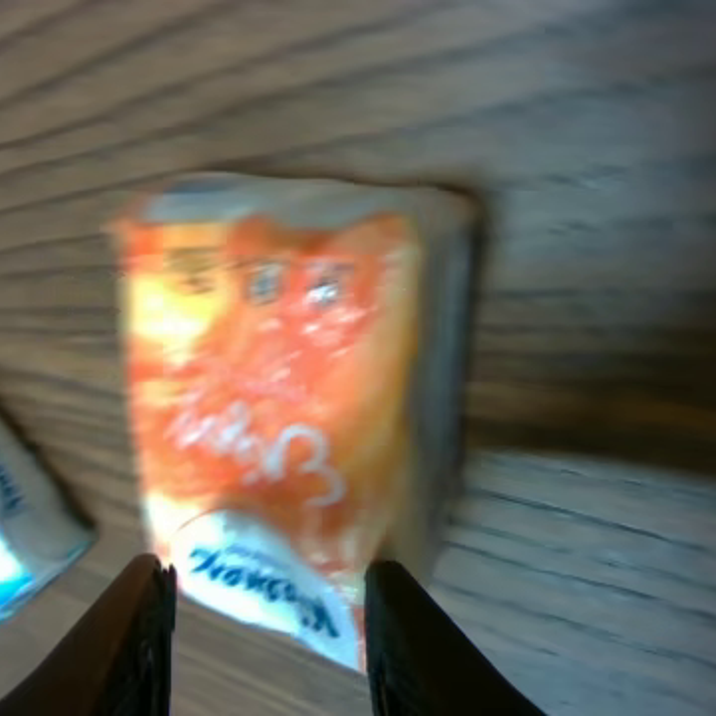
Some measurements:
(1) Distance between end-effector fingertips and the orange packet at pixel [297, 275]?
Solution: ~0.046 m
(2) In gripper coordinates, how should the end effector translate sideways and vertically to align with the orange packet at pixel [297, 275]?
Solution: right: 0.002 m and up: 0.045 m
